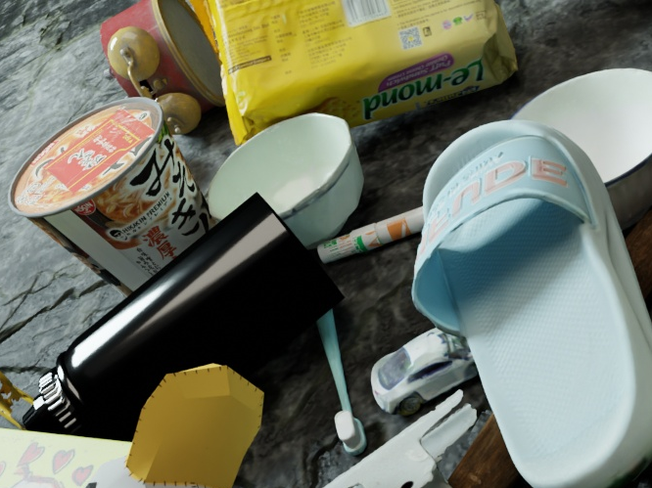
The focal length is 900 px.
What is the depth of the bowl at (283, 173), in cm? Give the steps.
Opposite edges: (209, 184), (363, 184)
Physical size ≈ 11.4 cm
Size in pixels = 363 − 209 = 154 px
Depth = focal length × physical size ÷ size in pixels = 900 × 11.4 ÷ 154 = 66.6 cm
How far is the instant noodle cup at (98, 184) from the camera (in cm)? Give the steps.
Opposite edges: (23, 216), (160, 104)
Physical size ≈ 13.1 cm
Size in pixels = √((160 − 23)² + (216 − 104)²) = 177 px
Depth = focal length × physical size ÷ size in pixels = 900 × 13.1 ÷ 177 = 66.6 cm
